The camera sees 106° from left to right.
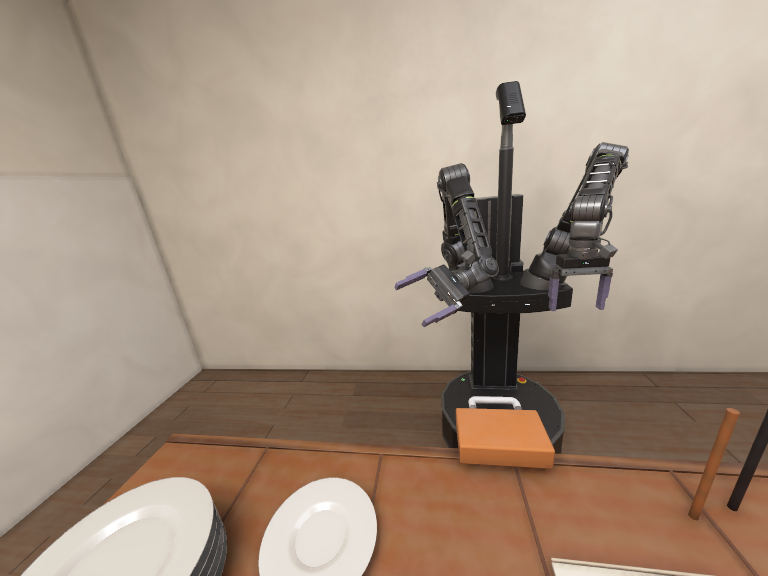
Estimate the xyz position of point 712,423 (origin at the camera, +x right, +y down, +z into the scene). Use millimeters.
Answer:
(1748, 721, 1540)

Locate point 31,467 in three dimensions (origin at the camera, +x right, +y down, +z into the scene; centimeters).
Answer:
(-179.2, 91.2, 147.1)

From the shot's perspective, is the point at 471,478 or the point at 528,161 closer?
the point at 471,478

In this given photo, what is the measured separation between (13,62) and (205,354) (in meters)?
2.043

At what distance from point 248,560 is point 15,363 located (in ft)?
6.091

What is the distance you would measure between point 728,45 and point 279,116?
228.5cm

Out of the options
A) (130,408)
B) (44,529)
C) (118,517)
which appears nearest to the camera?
(118,517)

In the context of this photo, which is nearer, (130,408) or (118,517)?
(118,517)

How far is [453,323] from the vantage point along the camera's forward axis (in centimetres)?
205.6

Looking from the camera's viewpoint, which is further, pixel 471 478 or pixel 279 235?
pixel 279 235

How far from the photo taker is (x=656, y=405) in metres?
1.688

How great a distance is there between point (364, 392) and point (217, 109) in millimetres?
2072

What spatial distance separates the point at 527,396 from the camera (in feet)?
4.982

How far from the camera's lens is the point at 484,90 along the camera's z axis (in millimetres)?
1557

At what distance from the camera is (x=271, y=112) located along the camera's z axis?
5.757 ft

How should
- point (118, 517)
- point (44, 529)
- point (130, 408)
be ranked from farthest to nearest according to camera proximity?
point (130, 408)
point (44, 529)
point (118, 517)

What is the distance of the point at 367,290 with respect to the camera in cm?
206.7

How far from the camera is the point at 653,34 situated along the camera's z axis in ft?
4.529

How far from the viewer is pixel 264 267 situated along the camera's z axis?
2128 millimetres

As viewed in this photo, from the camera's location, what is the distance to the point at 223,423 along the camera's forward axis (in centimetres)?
191.1

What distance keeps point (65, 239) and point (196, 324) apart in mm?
990

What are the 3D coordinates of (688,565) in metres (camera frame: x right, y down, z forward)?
(0.446, 0.406, 0.424)

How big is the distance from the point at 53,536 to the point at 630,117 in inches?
136.71
